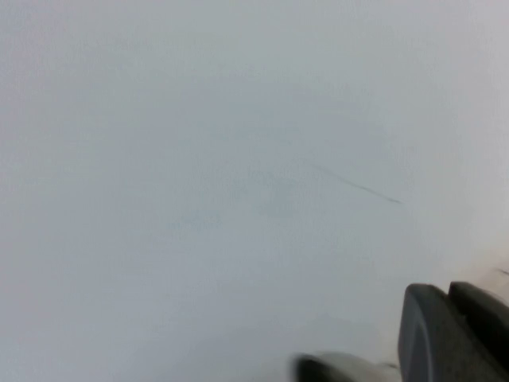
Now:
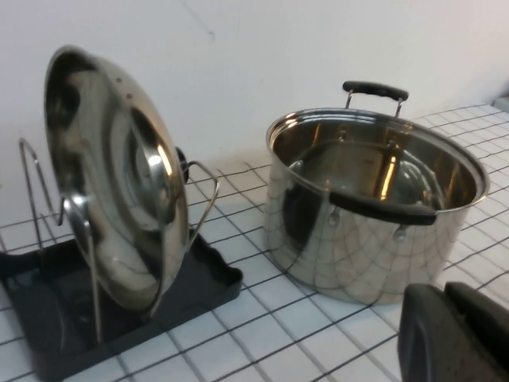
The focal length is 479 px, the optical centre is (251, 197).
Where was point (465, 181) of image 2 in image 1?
out of view
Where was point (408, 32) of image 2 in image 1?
out of view
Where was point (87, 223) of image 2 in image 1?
out of view
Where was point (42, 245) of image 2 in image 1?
out of view
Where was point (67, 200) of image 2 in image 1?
out of view
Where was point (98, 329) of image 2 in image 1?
out of view
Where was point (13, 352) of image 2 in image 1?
out of view
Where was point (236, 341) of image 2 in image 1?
out of view
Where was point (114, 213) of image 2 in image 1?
out of view
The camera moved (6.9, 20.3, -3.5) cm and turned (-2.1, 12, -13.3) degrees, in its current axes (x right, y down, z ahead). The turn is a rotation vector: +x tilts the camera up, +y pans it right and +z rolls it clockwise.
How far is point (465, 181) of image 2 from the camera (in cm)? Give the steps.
In image 1: out of view, so can't triangulate
Depth by eye ≈ 53.1 cm
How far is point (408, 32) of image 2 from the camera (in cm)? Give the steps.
In image 1: out of view, so can't triangulate
Depth by eye ≈ 82.8 cm
